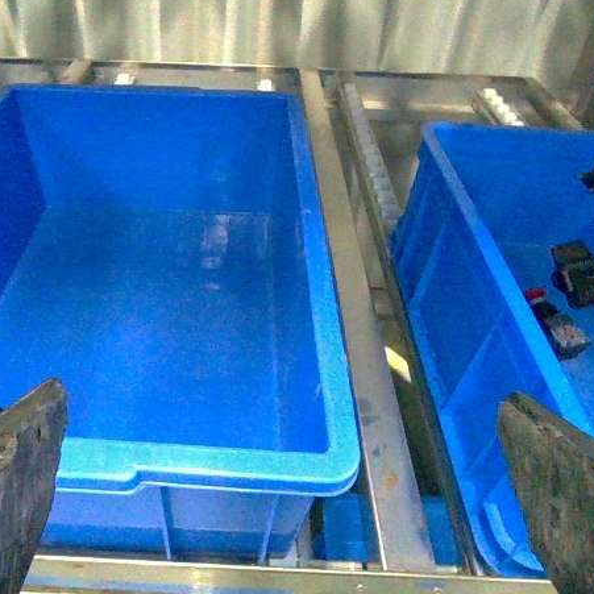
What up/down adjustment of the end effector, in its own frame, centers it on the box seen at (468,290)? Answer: 15.8 centimeters down
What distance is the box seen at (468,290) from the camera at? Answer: 44.8 centimeters
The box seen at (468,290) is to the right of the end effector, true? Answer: yes
